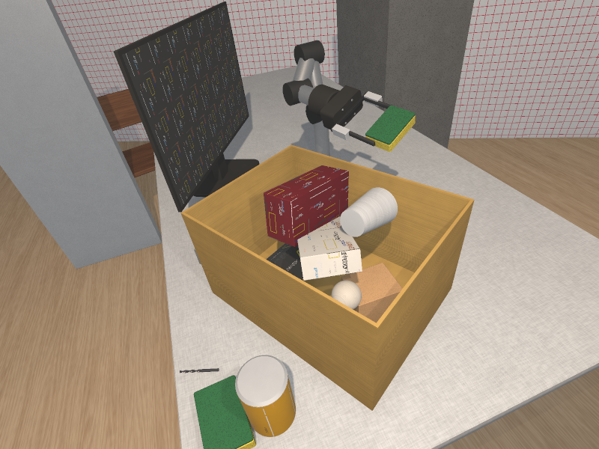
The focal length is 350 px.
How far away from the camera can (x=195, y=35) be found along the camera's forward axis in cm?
89.5

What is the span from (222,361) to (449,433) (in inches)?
15.10

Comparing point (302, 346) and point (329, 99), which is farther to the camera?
point (329, 99)

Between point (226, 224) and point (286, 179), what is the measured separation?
0.609 ft

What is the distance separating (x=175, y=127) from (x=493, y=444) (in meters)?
1.507

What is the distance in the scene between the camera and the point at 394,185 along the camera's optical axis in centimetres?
64.8

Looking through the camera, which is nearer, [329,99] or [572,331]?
[572,331]

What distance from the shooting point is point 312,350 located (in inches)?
22.20

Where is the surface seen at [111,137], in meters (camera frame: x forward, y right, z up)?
(1.896, -1.024, 0.476)

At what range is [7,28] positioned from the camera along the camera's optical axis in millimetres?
1495

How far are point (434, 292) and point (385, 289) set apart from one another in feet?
0.266

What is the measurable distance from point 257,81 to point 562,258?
1.673 meters

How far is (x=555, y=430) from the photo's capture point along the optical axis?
1.283 metres

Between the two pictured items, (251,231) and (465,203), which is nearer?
(465,203)

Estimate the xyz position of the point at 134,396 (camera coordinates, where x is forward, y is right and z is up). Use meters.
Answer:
(1.550, -0.737, -0.770)

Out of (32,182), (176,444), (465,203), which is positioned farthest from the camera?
(32,182)

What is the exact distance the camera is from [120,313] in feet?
6.330

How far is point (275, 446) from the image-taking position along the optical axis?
51.3 cm

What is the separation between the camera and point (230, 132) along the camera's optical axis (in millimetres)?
1134

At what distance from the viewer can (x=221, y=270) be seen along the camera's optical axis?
64.4cm

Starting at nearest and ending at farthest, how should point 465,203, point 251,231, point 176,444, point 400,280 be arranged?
point 465,203 → point 400,280 → point 251,231 → point 176,444

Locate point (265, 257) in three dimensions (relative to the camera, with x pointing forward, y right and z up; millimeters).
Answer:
(822, -81, -79)

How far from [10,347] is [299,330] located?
204.6 cm
